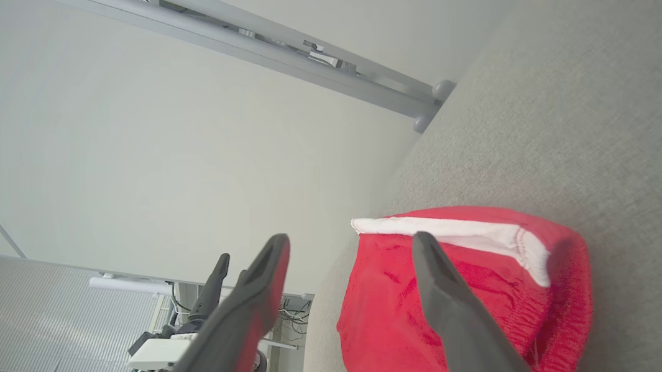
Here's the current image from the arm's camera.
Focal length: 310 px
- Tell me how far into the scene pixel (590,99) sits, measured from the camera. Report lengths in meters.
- roughly 0.185 meters
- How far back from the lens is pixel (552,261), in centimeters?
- roughly 14.7 centimeters
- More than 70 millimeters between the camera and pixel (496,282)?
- yes
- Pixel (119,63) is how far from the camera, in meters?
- roughly 0.554 meters
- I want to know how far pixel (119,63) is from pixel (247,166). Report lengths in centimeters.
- roughly 30.4 centimeters
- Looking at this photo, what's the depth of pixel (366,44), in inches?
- roughly 20.1 inches
